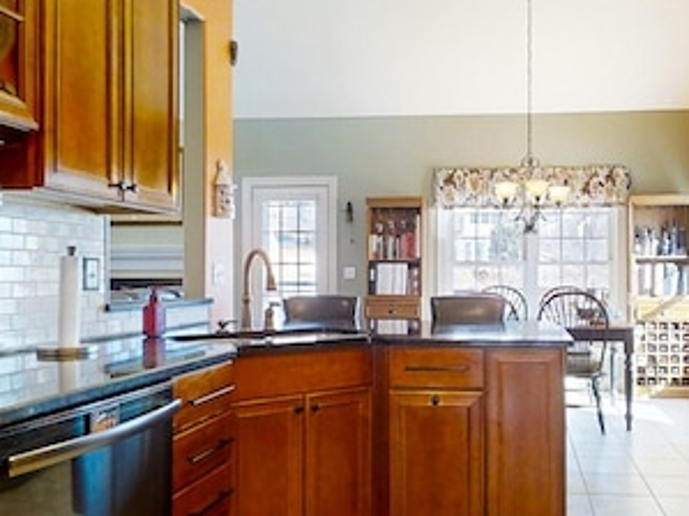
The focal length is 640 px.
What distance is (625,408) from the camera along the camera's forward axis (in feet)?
15.7

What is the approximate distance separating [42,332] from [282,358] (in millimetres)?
798

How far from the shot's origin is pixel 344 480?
2.51 m

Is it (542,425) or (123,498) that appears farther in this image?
(542,425)

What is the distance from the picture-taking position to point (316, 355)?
245 centimetres

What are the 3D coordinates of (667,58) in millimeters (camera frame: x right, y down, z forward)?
(2921, -1810, 5426)

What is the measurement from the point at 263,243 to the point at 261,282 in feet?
1.33

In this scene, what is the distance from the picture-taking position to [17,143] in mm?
2006

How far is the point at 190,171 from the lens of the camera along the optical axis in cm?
333

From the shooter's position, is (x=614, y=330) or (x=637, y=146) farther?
(x=637, y=146)

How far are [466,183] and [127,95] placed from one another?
4.31 metres

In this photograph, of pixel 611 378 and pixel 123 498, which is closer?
pixel 123 498

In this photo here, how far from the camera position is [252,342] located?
2.46 metres

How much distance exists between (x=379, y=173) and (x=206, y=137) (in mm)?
3391

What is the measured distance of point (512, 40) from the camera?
5628mm

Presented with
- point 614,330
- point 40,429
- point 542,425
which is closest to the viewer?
point 40,429

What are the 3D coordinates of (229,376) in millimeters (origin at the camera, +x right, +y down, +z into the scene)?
(-367, 402, 2258)

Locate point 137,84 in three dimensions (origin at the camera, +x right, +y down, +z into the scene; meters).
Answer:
(-0.69, -0.60, 2.43)

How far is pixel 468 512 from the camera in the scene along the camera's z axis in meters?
2.41

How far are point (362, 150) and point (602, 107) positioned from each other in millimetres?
2425

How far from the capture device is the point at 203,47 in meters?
3.32

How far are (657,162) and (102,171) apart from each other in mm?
5274

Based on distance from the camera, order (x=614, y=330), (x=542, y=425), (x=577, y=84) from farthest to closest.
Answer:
(x=577, y=84) → (x=614, y=330) → (x=542, y=425)
